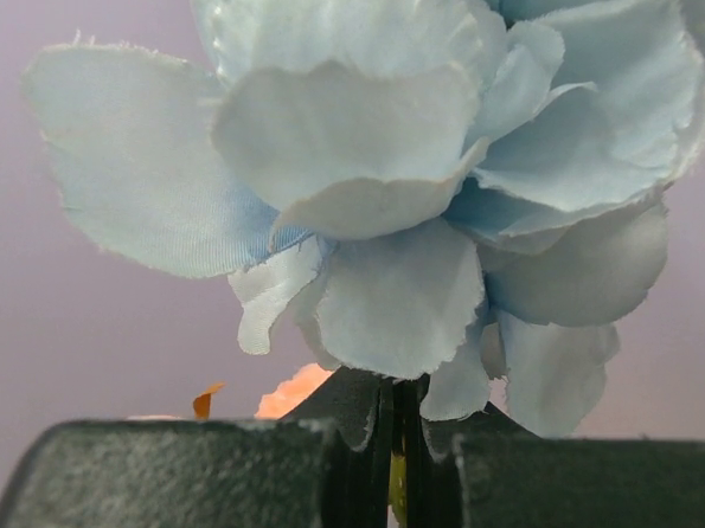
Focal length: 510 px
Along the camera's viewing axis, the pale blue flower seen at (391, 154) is 6 cm out.
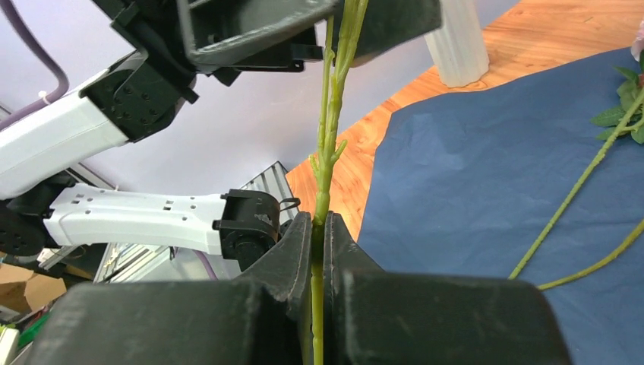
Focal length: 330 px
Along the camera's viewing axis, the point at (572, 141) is 38 cm out.
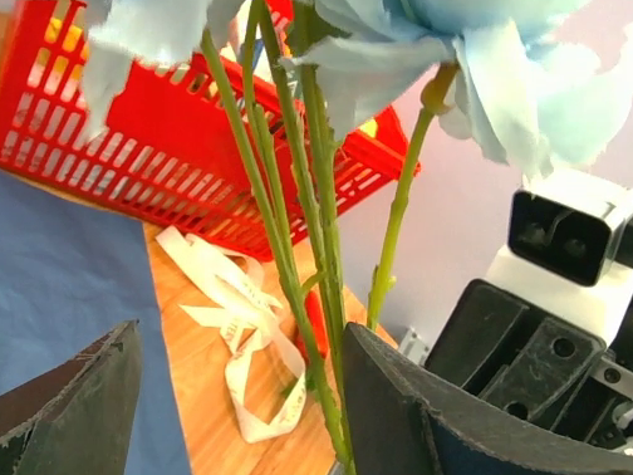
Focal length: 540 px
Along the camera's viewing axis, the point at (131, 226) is 60 cm out.
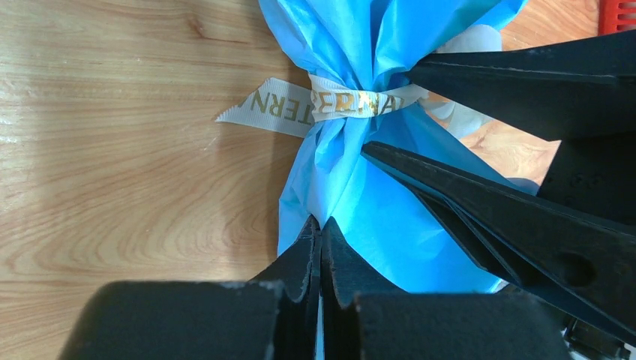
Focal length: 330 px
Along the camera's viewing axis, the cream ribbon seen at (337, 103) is 12 cm out.
